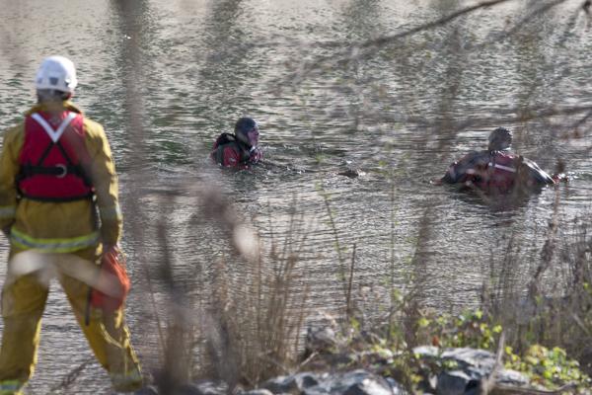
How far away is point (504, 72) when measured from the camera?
44.3 m

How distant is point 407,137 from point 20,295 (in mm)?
2933

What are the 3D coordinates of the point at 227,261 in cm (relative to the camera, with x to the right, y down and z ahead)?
(-49, 46, 1741)

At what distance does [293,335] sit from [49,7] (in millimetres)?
50363

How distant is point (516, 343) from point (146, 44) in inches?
1024

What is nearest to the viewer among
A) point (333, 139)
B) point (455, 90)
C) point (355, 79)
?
point (455, 90)

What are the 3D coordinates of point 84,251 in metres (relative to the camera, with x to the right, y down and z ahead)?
(-1.13, 0.29, 12.95)

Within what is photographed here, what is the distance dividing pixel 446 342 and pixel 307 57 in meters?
2.38

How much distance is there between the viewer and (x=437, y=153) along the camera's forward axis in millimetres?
12234

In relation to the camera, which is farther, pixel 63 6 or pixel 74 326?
pixel 63 6

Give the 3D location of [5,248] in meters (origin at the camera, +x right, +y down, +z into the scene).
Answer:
(-2.70, 0.47, 22.45)

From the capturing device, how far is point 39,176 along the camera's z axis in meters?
12.6

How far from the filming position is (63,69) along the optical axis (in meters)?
12.6

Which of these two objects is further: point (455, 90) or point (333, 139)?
point (333, 139)

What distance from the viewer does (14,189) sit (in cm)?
1282

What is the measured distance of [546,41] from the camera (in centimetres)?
1419

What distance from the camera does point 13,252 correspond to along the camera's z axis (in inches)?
512

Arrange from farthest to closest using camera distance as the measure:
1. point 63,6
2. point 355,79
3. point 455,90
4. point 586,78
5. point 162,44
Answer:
point 63,6, point 162,44, point 586,78, point 355,79, point 455,90

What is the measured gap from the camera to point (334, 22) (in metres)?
50.8

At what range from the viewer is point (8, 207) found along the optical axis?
12859 millimetres

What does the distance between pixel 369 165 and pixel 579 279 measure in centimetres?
1597

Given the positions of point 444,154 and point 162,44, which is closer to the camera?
point 444,154

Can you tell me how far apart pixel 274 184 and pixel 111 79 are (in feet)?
43.4
